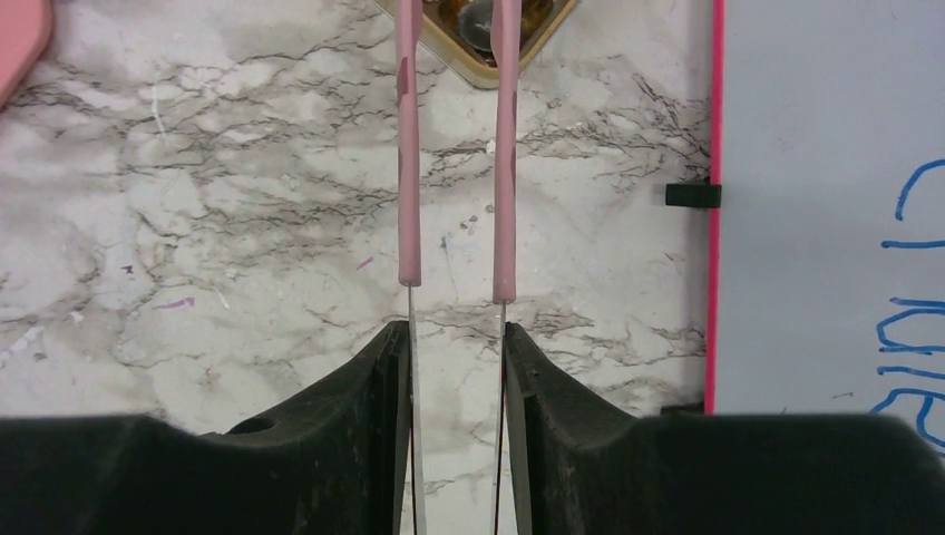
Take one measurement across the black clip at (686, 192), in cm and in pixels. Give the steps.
Physical size ≈ 3.0 cm
Edge pixels: (665, 192), (721, 192)
Size in the image = 721 - 665 = 56 px
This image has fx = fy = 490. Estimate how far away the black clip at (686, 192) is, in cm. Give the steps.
Distance = focal length · physical size / size in the image = 490 · 3.0 / 56 = 26.2 cm
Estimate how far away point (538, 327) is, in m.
0.317
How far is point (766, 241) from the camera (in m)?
0.264
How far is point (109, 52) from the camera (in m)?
0.267
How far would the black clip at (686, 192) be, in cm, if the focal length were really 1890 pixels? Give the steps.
Distance = focal length · physical size / size in the image = 1890 · 3.0 / 56 = 101.2 cm
